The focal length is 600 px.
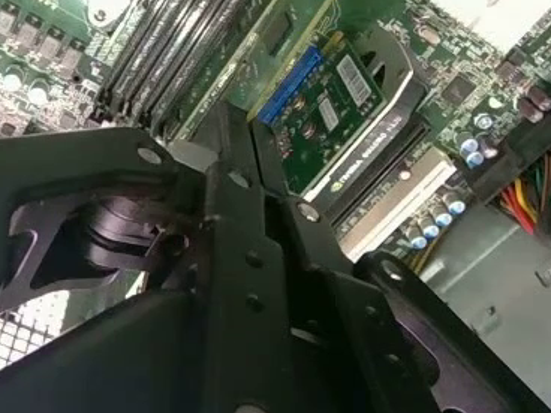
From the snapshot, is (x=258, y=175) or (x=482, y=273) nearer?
(x=258, y=175)

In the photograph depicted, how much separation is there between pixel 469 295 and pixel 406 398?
23.1 centimetres

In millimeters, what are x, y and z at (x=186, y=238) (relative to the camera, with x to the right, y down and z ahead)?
(-18, 6, 117)

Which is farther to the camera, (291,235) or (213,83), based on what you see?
(213,83)

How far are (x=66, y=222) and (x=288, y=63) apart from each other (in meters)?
0.173

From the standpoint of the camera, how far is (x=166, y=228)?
0.378 ft

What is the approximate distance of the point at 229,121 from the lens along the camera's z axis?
0.505 ft

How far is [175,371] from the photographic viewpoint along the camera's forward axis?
0.253ft

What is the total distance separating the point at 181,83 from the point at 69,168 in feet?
0.557

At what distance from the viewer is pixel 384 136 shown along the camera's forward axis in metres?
0.209

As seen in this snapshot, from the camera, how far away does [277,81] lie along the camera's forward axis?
26.6 centimetres

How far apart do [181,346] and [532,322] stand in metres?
0.225

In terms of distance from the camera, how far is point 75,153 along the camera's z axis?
4.00 inches

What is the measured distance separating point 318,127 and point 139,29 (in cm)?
8.7

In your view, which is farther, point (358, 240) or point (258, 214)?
point (358, 240)

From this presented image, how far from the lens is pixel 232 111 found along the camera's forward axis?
0.527 feet

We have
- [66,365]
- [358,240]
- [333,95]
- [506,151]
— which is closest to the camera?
[66,365]

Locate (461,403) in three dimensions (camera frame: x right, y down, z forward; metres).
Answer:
(0.032, 0.034, 0.111)

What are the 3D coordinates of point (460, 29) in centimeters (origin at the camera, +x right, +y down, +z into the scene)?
(7.9, -7.6, 26.2)

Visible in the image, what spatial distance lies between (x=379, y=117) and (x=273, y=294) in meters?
0.125

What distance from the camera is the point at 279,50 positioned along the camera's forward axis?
10.09 inches

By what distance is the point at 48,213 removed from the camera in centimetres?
9.3

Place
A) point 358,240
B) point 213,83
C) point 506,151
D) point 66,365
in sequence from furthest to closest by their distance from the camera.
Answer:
point 358,240 > point 506,151 > point 213,83 > point 66,365
